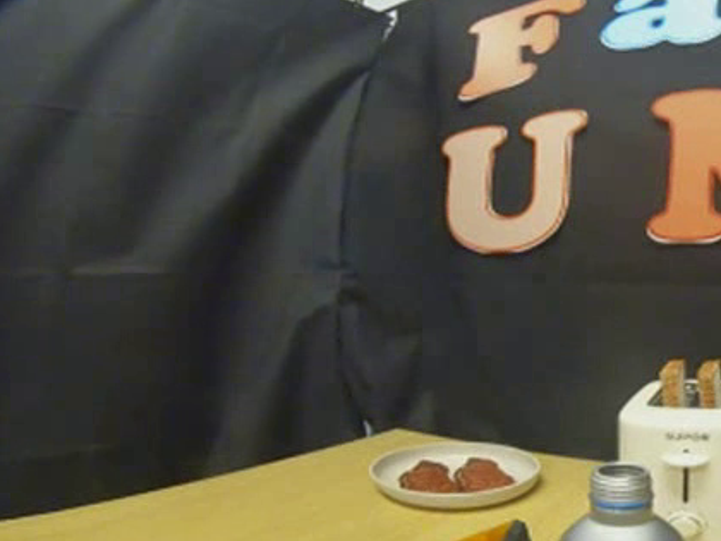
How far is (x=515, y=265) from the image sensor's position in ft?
3.014

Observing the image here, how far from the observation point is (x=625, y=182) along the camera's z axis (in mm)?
773

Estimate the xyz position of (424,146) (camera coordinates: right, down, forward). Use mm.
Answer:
(112, -277, 1105)

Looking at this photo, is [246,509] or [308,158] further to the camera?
[308,158]

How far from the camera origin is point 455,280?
102.0 cm

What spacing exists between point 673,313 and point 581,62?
517 millimetres

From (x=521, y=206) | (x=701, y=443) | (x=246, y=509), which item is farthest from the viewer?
(x=521, y=206)

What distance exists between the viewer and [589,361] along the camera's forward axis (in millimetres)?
806

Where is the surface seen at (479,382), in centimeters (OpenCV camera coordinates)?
(20.9, 22.7, 97.1)

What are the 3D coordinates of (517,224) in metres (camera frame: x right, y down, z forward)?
(0.261, -0.090, 0.919)

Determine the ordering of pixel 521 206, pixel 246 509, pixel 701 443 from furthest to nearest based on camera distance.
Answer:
pixel 521 206, pixel 246 509, pixel 701 443

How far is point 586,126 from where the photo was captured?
2.739 ft

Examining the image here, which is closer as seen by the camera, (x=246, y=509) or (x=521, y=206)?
(x=246, y=509)

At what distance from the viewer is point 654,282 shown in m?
0.728

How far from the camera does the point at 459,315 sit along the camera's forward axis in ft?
3.312

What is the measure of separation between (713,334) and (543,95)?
552 millimetres

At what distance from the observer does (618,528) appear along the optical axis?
212mm

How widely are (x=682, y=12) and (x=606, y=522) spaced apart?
0.884 metres

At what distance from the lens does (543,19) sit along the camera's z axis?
926 millimetres

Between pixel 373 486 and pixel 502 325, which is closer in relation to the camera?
pixel 373 486

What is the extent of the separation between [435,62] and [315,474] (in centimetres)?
90.9

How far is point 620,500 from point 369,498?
47.6cm

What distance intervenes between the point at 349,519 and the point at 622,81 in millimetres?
813
